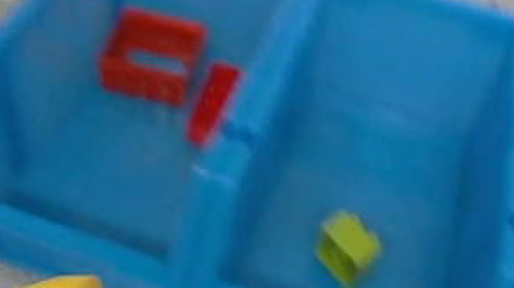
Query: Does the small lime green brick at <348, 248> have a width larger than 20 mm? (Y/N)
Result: Y
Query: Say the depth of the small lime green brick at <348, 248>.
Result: About 40.0 cm.
